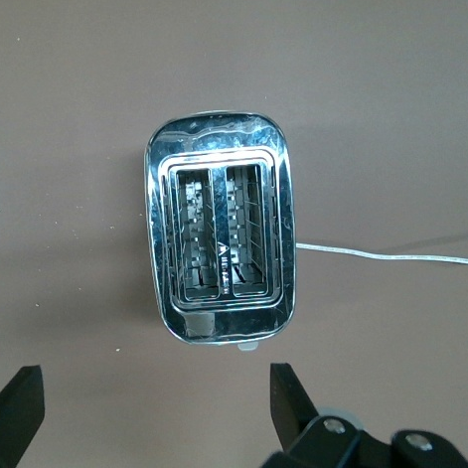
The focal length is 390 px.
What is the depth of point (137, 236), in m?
0.591
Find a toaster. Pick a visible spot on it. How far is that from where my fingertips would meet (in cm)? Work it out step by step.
Where the fingertips would meet: at (156, 371), depth ~ 16.4 cm
Toaster: at (222, 228), depth ~ 41.3 cm
Ahead = object depth - fingertip depth = 41.3 - 16.4 = 24.9 cm
Right of the fingertips ~ 5.3 cm
Down from the fingertips ~ -6.3 cm
Total distance = sqrt(ahead**2 + right**2 + down**2) = sqrt(24.9**2 + 5.3**2 + (-6.3)**2) = 26.2 cm
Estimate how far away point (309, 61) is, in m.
0.557
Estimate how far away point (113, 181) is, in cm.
58.1
